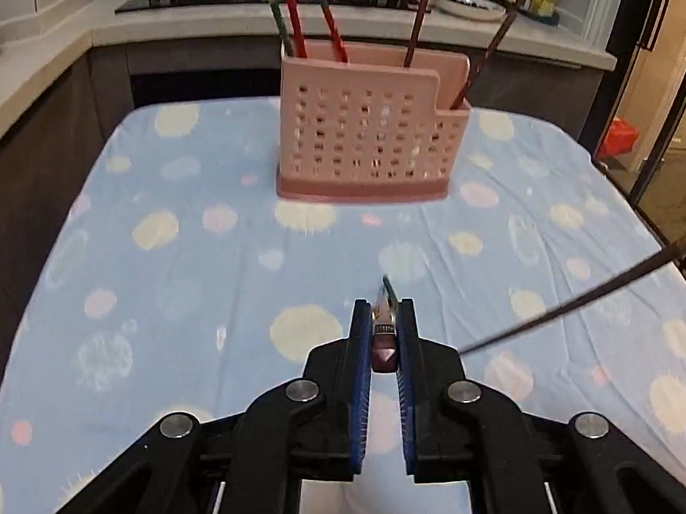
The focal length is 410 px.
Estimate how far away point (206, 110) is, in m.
0.48
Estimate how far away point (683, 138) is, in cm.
250.0
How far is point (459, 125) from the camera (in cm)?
39.8
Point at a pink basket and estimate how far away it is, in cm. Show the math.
Location: (369, 130)
Edge pixels: (280, 119), (466, 127)
Size in the image = √((466 − 280)² + (127 − 119)²) = 186 px
Physical size ≈ 17.9 cm
Distance = focal length × physical size ÷ size in the image = 410 × 17.9 ÷ 186 = 39.5 cm
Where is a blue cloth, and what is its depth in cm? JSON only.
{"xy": [190, 290], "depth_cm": 30.0}
